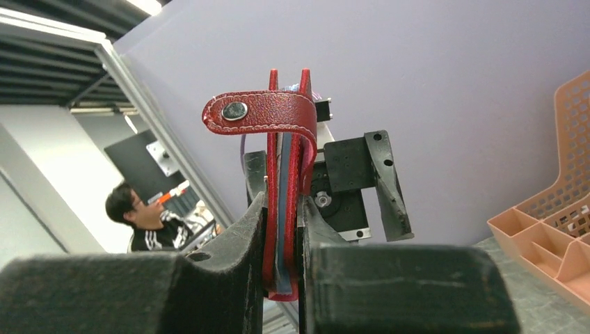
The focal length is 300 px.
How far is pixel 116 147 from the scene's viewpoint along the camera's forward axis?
0.90 metres

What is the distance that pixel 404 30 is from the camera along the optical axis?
26.90 inches

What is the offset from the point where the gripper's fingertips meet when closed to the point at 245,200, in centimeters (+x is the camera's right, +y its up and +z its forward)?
(-14.2, -7.4, 66.0)

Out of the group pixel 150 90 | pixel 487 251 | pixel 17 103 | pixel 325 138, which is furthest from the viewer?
pixel 17 103

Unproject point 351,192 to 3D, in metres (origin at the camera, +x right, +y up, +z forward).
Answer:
(0.048, -0.025, 0.286)

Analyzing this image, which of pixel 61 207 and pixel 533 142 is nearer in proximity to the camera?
pixel 533 142

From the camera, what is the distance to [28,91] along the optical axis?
3.15 metres

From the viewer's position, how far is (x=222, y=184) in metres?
0.81

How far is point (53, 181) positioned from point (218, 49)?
3202 mm

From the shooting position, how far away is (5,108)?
118.91 inches

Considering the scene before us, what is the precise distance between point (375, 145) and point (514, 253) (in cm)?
54.8

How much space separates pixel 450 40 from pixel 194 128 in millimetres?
652

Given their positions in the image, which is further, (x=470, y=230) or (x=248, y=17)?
(x=470, y=230)

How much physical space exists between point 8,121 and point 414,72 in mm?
3889

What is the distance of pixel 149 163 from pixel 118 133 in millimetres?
3799

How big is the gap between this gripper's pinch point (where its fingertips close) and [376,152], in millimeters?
143

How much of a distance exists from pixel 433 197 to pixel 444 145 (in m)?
0.13

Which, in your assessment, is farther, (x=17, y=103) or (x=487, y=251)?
(x=17, y=103)

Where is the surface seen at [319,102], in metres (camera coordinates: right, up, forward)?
(0.018, 0.062, 0.300)

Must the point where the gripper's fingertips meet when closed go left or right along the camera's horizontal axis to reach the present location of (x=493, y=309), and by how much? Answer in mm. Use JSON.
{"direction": "right", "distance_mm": 25}

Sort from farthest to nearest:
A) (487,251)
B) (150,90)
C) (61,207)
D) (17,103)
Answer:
(17,103) → (61,207) → (150,90) → (487,251)

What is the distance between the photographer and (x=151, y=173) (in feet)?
3.16

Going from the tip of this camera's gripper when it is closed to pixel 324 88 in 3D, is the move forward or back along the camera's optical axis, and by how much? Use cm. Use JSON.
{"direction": "forward", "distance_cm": 57.9}

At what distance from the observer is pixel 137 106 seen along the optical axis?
2.478 feet

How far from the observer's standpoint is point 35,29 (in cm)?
61.4

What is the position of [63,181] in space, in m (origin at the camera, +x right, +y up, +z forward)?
(-2.422, -0.160, 3.053)

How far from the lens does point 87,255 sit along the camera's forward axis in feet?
0.11
